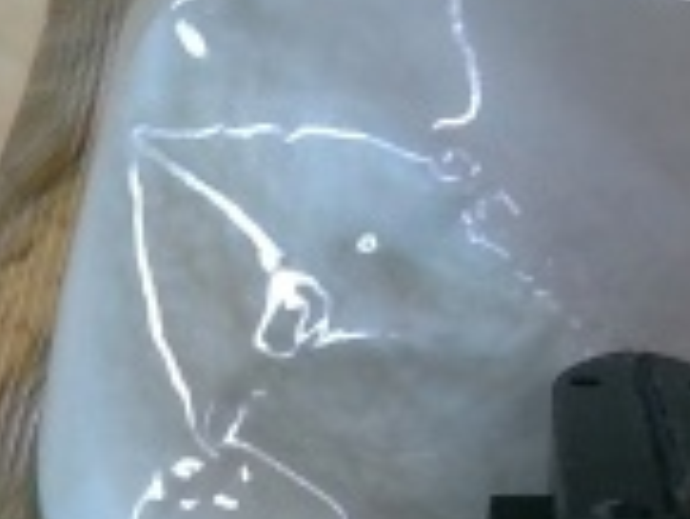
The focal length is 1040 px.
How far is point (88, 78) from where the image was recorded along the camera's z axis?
0.13 m

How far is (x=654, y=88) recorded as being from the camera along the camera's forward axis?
4.52 inches

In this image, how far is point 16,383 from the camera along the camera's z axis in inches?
4.17

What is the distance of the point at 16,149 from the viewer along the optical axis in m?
0.14

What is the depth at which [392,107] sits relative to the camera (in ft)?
0.38

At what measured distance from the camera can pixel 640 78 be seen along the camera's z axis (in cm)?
11.5
